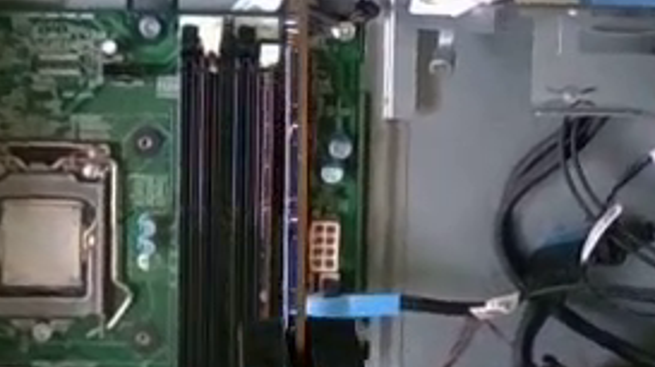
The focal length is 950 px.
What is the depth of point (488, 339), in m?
0.375
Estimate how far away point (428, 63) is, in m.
0.371
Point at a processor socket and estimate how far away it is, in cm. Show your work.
Position in the image: (46, 190)
Opposite edges: (46, 141), (49, 319)
Apparent span = √((49 − 46)² + (319 − 141)²) = 178 px
True span ≈ 6.7 cm
Depth = focal length × true span / apparent span = 950 × 6.7 / 178 = 35.8 cm
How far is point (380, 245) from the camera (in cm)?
37.2
